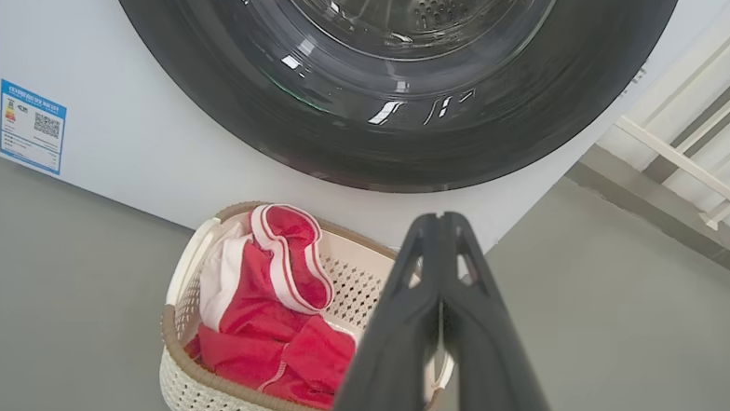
(1) how far away is the door located at column 151, row 14 from the camera in this shot
Give it in millimetres. Tell me briefly.
Solution: About 405 millimeters.
(2) Which is the closer of the two, the point located at column 252, row 321 or the basket located at column 215, row 405? Answer in a sentence.
Solution: I'd say the basket.
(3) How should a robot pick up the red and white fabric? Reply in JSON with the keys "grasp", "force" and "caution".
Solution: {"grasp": "pinch a raised fold of the fabric from above", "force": "gentle but firm enough that it does not slip", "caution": "lift slowly and avoid catching the basket's rim"}
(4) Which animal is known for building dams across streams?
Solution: The beaver
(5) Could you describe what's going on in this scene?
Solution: A dark gripper reaches toward a cream basket holding red and white fabric. The basket sits on a grey floor in front of a white front-loading washing machine with a large, dark-rimmed round door. A blue and white label is stuck on the machine, and some white rails are visible off to the right.
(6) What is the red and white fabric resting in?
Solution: A plastic laundry basket
